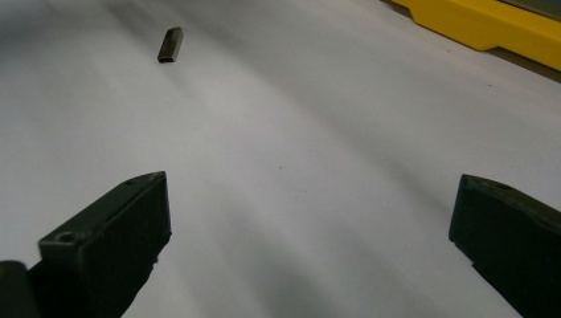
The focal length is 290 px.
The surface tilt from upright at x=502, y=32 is 0°.
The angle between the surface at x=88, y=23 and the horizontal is 0°.
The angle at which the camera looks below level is 58°.
